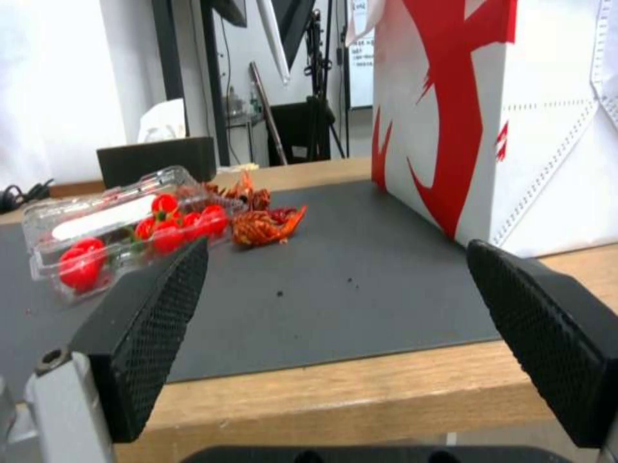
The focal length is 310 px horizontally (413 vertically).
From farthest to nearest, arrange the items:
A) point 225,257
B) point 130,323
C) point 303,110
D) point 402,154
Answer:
point 303,110 → point 402,154 → point 225,257 → point 130,323

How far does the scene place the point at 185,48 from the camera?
99.0 centimetres

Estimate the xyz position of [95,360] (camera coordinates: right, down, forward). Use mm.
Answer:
(-48, 22, 70)

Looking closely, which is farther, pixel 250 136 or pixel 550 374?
pixel 250 136

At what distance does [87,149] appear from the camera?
742 mm

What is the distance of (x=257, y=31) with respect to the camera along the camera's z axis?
264.5 centimetres

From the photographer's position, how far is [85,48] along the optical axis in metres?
0.726

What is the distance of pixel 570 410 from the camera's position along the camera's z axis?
0.076m

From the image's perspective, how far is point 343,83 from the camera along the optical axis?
96.76 inches

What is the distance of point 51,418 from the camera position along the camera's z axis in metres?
0.060

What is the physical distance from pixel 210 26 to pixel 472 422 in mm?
1347

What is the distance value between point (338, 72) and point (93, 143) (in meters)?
2.039

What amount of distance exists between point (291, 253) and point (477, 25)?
0.226m

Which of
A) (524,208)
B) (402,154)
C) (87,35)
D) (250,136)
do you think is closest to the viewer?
(524,208)

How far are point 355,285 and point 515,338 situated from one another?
174mm

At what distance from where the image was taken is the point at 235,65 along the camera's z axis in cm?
267.8

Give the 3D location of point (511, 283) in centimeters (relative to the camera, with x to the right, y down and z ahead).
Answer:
(6.2, 1.2, 9.6)

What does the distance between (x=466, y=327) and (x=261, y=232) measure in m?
0.222

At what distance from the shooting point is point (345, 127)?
8.439 ft

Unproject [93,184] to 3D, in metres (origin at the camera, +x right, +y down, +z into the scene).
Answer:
(-0.532, -0.088, 0.762)

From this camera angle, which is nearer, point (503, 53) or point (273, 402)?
point (273, 402)

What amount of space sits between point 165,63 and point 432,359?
0.925 metres

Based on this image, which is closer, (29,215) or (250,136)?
(29,215)
